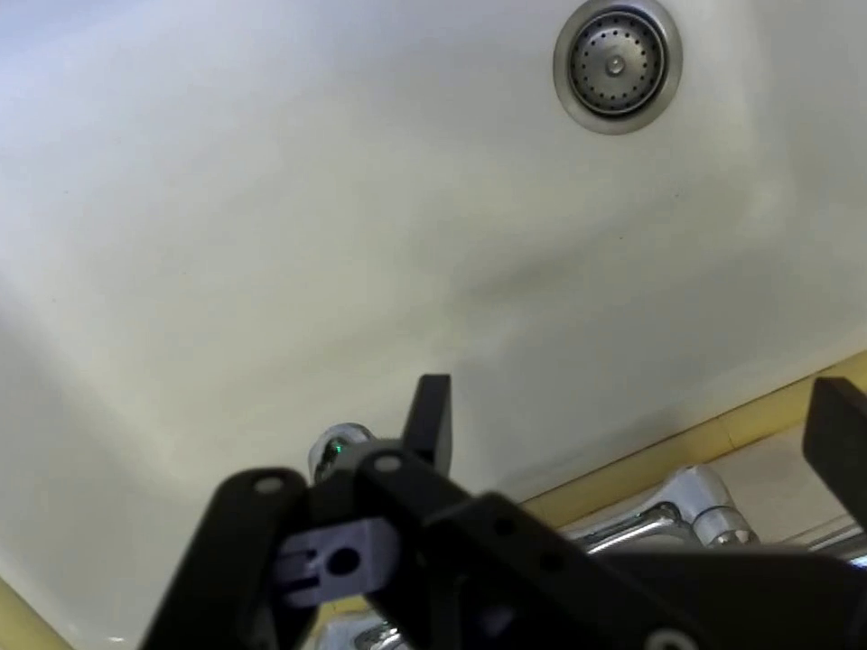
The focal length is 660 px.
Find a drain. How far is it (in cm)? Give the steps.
Pixel: (619, 43)
Edges: (554, 67), (680, 67)
Size in pixels = 680 - 554 = 126 px
True size ≈ 10.8 cm
Distance from the camera = focal length · true size / size in pixels = 660 · 10.8 / 126 = 56.6 cm
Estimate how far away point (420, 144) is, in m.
0.55
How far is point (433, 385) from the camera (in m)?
0.15
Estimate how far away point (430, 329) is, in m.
0.61
